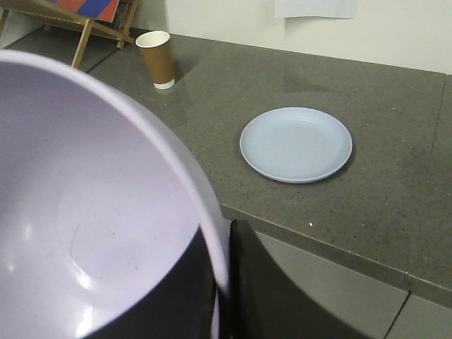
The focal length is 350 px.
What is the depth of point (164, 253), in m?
0.15
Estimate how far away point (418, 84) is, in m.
0.84
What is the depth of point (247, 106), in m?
0.86
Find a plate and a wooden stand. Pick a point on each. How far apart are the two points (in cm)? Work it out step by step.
Plate: pixel (295, 145), depth: about 72.8 cm
Wooden stand: pixel (60, 15), depth: about 99.7 cm
Gap across the image: about 70.8 cm
Depth gap = 99.7 - 72.8 = 26.9 cm
Straight-line distance = sqrt(gap across the image^2 + depth gap^2) = sqrt(70.8^2 + 26.9^2) = 75.7 cm
